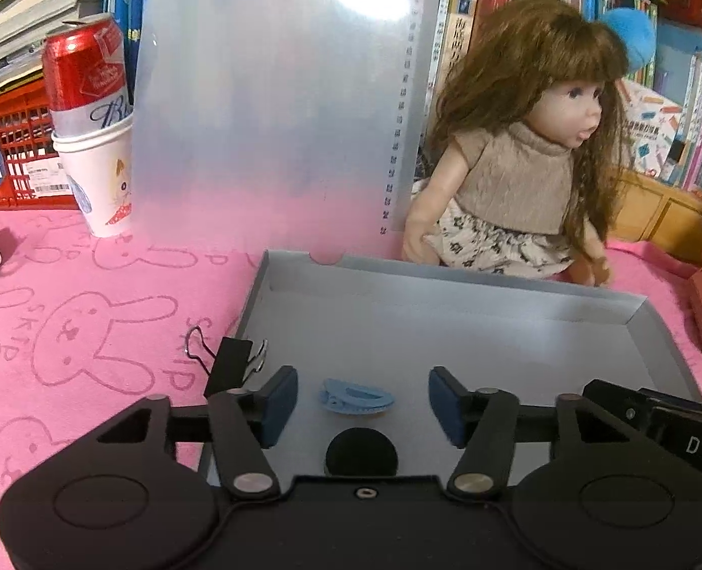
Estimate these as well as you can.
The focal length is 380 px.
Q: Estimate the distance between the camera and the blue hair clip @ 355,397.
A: Approx. 0.188 m.
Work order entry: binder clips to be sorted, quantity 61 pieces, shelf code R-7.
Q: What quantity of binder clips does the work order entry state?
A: 61 pieces.
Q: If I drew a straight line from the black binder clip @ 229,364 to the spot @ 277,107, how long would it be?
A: Approx. 0.184 m.
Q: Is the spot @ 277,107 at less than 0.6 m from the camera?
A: Yes.
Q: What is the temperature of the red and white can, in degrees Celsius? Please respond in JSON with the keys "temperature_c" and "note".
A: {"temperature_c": null, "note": "The temperature of the can cannot be determined from a photo."}
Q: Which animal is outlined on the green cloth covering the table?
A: The cloth is pink rather than green, and the animal outlined on it is a rabbit.
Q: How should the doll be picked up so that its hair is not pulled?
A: Gently, by the torso.
